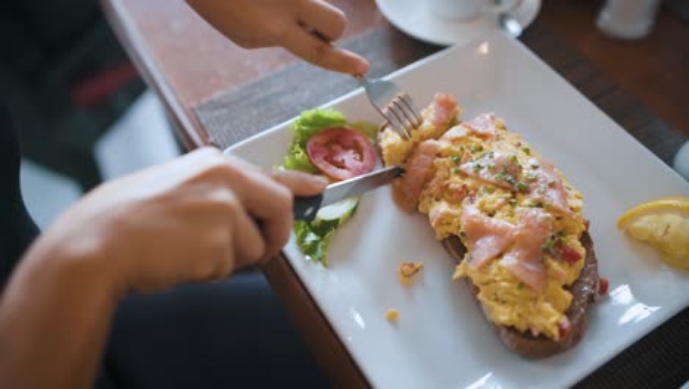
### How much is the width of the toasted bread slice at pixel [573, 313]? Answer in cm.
Best guess: 7.8 cm.

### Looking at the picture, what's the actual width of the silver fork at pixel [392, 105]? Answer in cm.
2.3 cm

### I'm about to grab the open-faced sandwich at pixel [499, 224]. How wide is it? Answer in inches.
roughly 3.2 in

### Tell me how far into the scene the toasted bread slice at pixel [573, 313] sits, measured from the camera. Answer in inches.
Looks like 20.4 in.

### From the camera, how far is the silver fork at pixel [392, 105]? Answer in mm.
596 mm from the camera.

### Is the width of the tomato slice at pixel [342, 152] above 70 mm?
no

